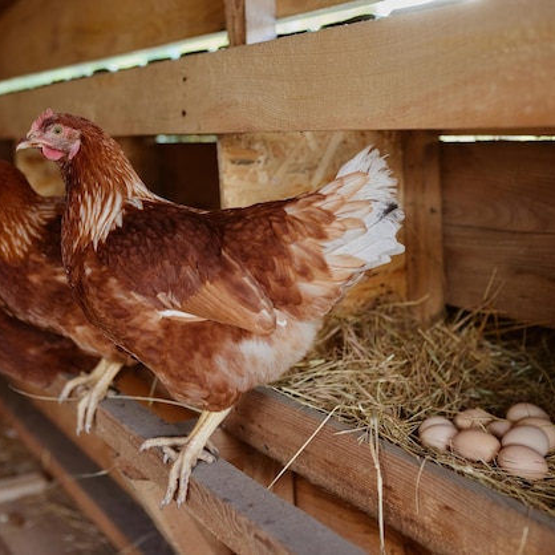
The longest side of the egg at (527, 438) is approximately 0.05 meters.
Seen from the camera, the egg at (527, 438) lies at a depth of 1.31 meters.
